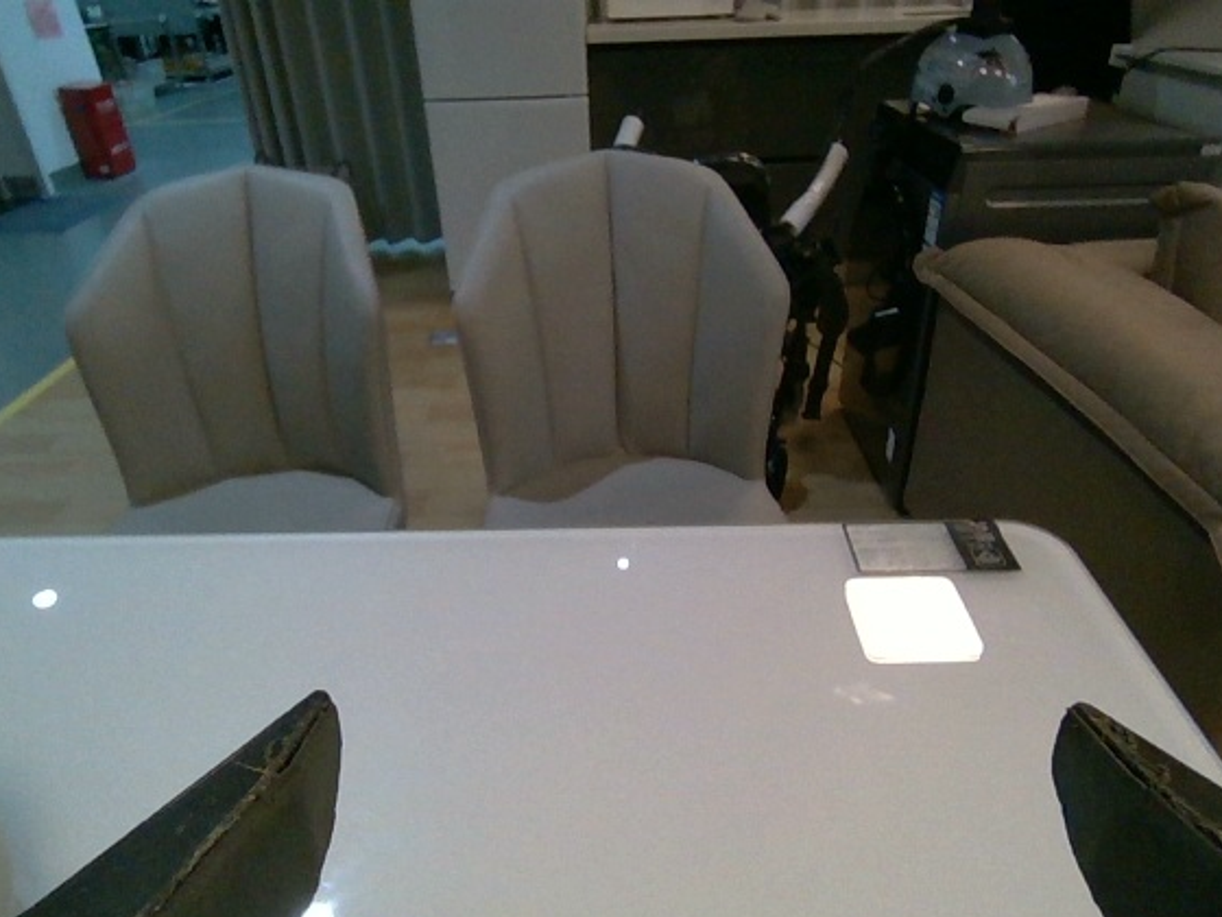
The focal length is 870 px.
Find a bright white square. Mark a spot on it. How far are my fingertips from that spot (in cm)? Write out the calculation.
Where the fingertips would meet: pixel (692, 729), depth ≈ 10.0 cm
Bright white square: pixel (908, 616), depth ≈ 69.1 cm
Forward = object depth - fingertip depth = 69.1 - 10.0 = 59.1 cm
Right of the fingertips ≈ 21.8 cm
Down from the fingertips ≈ 4.3 cm
Straight-line distance = sqrt(forward^2 + right^2 + down^2) = sqrt(59.1^2 + 21.8^2 + 4.3^2) = 63.1 cm
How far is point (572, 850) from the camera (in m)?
0.505
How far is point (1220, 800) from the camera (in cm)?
8.1
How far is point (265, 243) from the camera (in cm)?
111.9
